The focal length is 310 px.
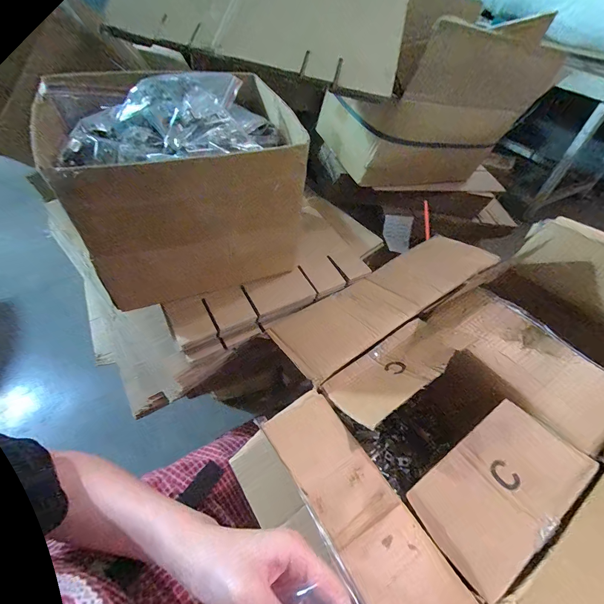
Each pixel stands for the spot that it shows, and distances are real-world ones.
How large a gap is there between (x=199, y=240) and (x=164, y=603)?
1.370 feet

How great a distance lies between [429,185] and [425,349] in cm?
66.1

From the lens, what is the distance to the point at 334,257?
26.07 inches

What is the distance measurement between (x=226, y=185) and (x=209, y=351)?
0.268 metres

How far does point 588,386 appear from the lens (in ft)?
1.420

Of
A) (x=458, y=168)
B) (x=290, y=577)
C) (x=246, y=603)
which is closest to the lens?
(x=246, y=603)

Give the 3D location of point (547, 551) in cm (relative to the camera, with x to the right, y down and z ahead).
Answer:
(25.7, 26.1, 32.3)

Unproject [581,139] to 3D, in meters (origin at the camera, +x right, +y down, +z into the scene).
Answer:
(1.568, -0.915, 1.735)

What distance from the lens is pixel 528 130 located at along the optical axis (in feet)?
5.741

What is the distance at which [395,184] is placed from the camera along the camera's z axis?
86.7 cm

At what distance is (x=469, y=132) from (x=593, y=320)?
0.579 meters

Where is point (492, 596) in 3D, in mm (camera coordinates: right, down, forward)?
(187, 288, 303)

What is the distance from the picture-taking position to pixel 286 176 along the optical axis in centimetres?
46.1

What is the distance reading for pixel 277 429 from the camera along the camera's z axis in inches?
14.41

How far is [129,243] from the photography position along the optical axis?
0.433 m

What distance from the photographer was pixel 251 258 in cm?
52.5

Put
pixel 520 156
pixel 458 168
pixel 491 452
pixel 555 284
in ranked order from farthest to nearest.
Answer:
pixel 520 156 > pixel 458 168 > pixel 555 284 > pixel 491 452

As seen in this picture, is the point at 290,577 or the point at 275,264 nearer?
the point at 290,577

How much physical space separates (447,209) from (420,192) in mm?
137

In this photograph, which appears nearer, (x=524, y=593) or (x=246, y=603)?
(x=246, y=603)

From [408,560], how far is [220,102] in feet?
2.022

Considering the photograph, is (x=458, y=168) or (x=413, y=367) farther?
(x=458, y=168)

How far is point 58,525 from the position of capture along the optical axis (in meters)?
0.300
